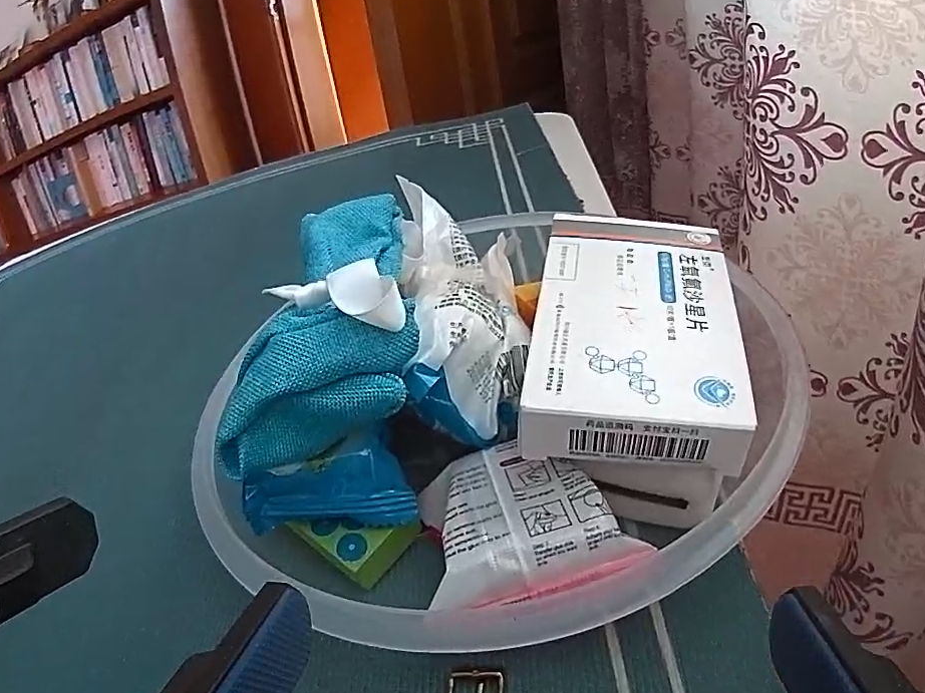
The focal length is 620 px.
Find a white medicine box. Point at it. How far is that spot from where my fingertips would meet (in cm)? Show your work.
Where the fingertips would meet: at (543, 584), depth ≈ 12.9 cm
White medicine box: at (638, 363), depth ≈ 16.9 cm
Ahead = object depth - fingertip depth = 16.9 - 12.9 = 4.0 cm
Right of the fingertips ≈ 2.6 cm
Down from the fingertips ≈ -5.1 cm
Distance = sqrt(ahead^2 + right^2 + down^2) = sqrt(4.0^2 + 2.6^2 + (-5.1)^2) = 7.0 cm
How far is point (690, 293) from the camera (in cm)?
19.0
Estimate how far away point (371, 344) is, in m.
0.154
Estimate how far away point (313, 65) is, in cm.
133.4
